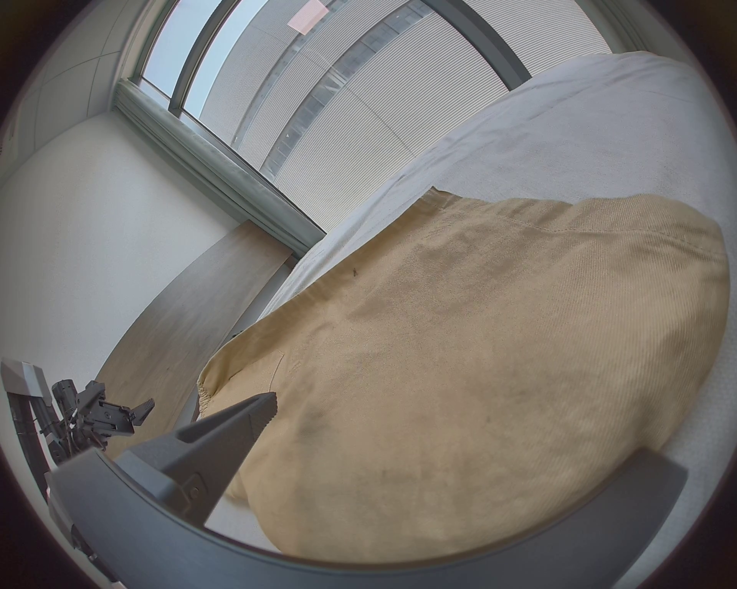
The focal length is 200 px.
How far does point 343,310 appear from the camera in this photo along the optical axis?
179mm

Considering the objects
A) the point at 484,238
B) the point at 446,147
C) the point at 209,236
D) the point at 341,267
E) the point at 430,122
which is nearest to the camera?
the point at 484,238

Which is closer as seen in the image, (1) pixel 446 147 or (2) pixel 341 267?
(2) pixel 341 267

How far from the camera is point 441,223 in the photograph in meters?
0.151

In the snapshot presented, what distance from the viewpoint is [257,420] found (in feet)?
0.234

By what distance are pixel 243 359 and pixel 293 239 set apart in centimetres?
112.1

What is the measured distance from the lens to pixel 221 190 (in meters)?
1.000

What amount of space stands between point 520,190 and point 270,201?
126.0 centimetres

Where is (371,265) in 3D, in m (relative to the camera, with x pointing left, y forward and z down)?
(-0.004, 0.202, -0.030)

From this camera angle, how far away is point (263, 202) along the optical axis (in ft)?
3.419

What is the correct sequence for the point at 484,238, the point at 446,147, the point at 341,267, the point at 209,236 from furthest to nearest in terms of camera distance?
the point at 209,236, the point at 446,147, the point at 341,267, the point at 484,238

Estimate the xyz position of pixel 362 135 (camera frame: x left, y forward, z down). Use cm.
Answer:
(2.9, 85.5, -82.3)

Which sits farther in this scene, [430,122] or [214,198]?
[214,198]

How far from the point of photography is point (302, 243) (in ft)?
4.058

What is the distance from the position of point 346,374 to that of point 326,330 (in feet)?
0.209

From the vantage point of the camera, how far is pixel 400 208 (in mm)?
315

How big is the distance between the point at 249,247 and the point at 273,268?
0.197 meters

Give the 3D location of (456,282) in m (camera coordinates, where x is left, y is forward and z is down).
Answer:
(-0.050, 0.106, -0.007)

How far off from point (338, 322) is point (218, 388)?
265mm

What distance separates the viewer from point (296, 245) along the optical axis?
4.092 ft

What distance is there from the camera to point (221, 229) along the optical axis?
1.079m

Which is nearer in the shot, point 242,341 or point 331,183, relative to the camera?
point 242,341

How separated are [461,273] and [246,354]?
0.887ft
